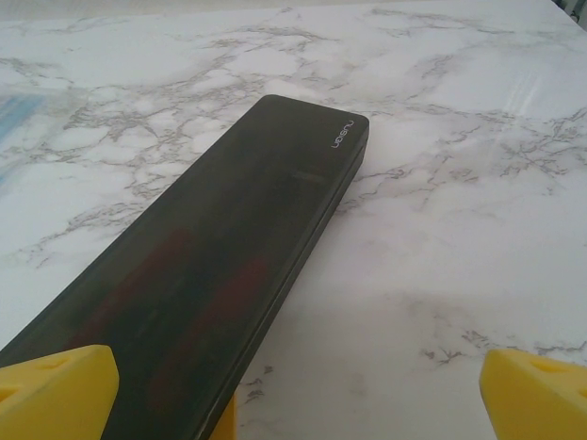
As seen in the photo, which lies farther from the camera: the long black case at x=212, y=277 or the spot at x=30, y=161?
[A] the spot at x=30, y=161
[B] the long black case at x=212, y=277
A
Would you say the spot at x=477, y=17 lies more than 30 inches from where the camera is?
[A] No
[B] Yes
A
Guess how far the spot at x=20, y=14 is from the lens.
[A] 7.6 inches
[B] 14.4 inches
B
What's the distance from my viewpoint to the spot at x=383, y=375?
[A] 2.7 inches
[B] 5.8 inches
B
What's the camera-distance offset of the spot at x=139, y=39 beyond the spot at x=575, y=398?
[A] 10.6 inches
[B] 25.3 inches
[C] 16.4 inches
A
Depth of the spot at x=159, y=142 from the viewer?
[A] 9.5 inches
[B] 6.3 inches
A
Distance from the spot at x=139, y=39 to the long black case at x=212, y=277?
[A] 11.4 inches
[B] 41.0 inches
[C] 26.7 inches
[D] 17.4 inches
A
